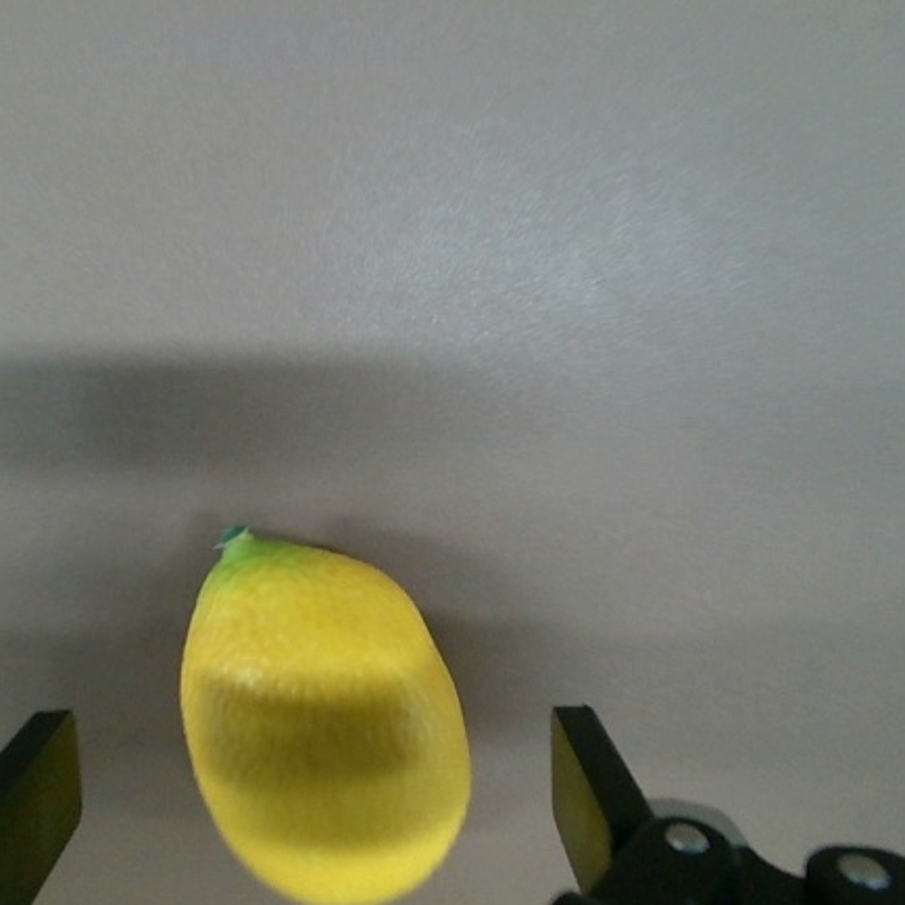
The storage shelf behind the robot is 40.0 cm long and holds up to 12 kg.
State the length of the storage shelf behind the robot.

The storage shelf is 40.0 cm long.

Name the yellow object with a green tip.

It is a lemon.

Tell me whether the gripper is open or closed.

The gripper is open.

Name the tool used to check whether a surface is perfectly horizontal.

A spirit level

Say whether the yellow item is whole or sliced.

Whole, not sliced

